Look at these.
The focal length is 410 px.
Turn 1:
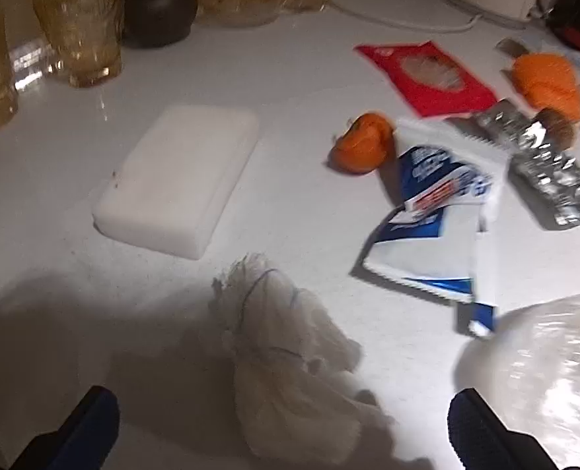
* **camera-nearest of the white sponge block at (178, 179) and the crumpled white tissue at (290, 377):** The crumpled white tissue
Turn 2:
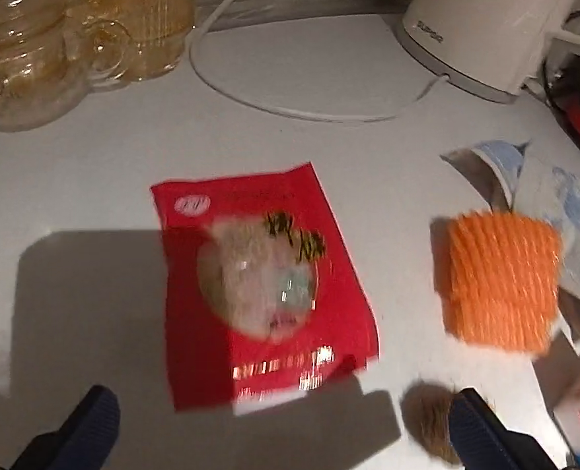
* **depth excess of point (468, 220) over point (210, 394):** 5.2 centimeters
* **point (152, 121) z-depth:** 24.0 centimeters
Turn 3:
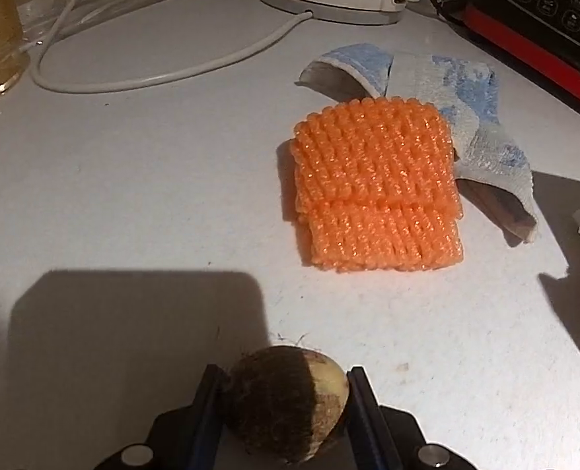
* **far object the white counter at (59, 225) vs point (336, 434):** The white counter at (59, 225)
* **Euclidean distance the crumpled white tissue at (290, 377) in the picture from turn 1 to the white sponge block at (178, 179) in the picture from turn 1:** 12.0 centimeters
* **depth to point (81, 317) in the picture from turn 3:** 13.4 centimeters
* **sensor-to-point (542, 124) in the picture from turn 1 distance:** 27.2 centimeters
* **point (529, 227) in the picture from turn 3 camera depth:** 16.5 centimeters
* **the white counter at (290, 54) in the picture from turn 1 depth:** 33.5 centimeters
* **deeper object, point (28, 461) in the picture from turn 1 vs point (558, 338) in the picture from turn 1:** Point (558, 338) in the picture from turn 1
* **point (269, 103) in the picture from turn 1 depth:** 27.9 centimeters
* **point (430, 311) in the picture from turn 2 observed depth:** 19.9 centimeters
